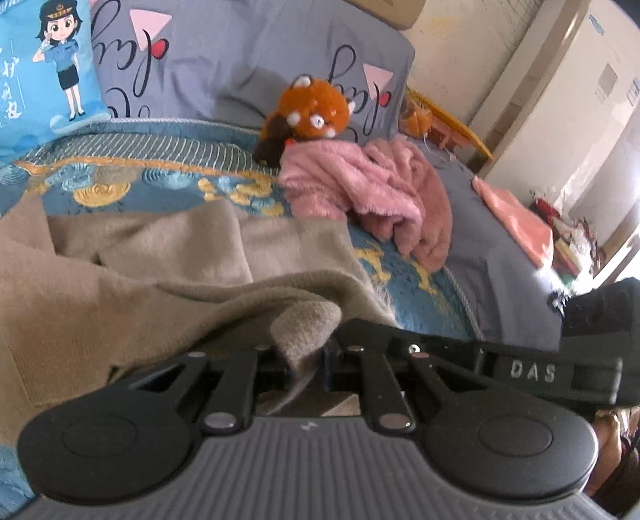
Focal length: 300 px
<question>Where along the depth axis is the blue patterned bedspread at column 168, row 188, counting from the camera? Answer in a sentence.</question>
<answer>It's roughly 43.3 cm from the lens.</answer>
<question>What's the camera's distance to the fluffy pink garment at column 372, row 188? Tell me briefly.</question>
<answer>49.0 cm from the camera.</answer>
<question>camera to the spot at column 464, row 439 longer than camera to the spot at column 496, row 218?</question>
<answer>No.</answer>
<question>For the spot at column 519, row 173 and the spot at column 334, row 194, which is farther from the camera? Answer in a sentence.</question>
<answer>The spot at column 519, row 173 is more distant.</answer>
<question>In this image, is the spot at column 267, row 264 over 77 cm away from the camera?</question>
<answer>No.</answer>
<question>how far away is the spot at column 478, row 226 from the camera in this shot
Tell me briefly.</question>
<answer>Maybe 57.3 cm.</answer>
